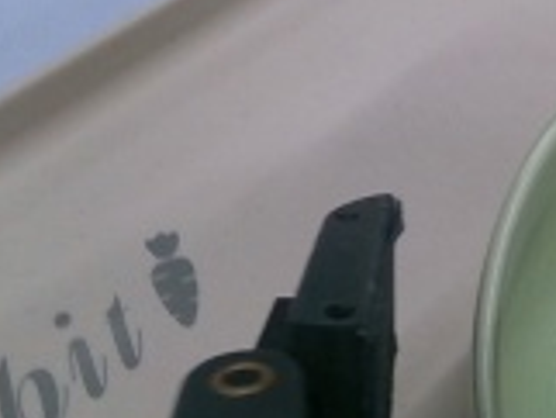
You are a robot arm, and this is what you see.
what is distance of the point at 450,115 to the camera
6.8in
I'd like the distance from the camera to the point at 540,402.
5.3in
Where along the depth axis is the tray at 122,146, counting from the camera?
6.6in
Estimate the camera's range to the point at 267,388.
2.8in
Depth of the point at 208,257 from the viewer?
6.2in
